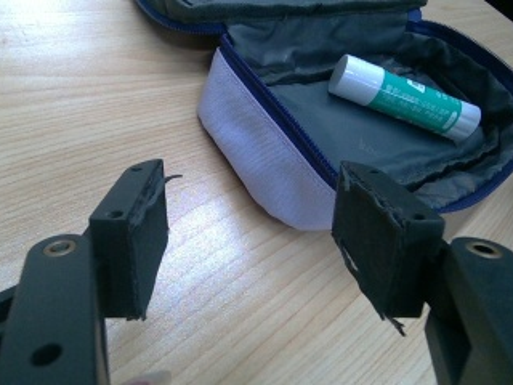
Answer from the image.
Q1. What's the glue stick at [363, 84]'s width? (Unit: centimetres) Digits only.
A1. 2.4

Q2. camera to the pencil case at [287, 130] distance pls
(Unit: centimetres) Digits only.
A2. 15.0

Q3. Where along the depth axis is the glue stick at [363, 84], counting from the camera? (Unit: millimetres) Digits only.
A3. 213

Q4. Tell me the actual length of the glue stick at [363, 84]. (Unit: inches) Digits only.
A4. 3.9

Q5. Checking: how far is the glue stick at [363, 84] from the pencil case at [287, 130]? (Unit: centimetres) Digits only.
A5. 9.5

